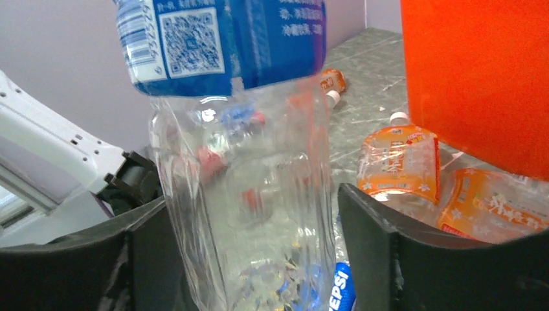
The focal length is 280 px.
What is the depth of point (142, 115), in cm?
69.1
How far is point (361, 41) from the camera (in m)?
0.809
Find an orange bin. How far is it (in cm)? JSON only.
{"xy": [477, 41], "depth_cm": 32.0}
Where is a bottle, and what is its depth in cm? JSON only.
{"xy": [399, 159], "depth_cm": 38.1}
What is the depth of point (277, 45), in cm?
7.3
